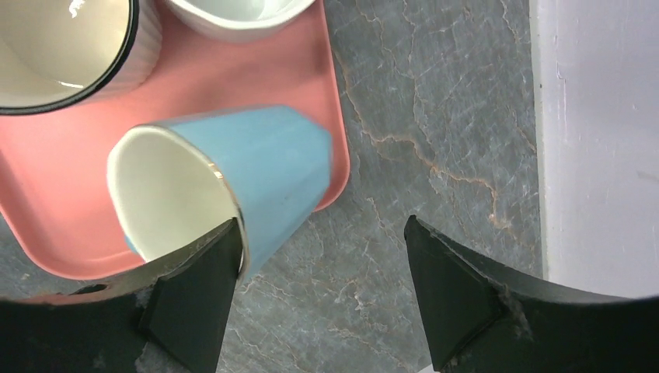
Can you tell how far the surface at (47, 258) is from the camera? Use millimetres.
218 mm
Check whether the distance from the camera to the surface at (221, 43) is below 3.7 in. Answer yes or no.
no
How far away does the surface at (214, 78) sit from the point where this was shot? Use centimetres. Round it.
22 cm
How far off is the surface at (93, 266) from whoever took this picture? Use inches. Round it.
9 in
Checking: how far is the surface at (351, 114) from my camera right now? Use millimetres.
265 mm
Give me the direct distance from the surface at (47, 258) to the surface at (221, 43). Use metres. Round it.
0.18 m
